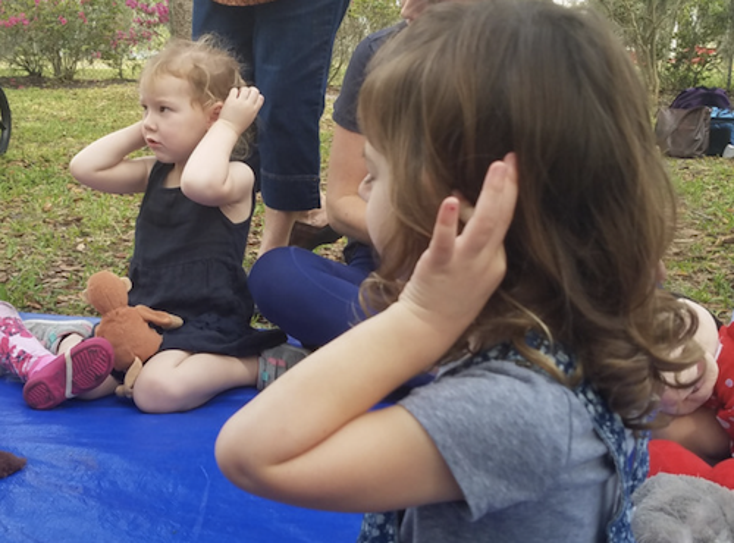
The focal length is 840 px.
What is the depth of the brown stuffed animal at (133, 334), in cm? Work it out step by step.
Edge pixels: (84, 292), (160, 345)
Real size ≈ 25.1 cm
Size in the image = √((160 - 84)² + (345 - 292)²) = 93 px
Depth = focal length · real size / size in the image = 840 · 25.1 / 93 = 226.7 cm
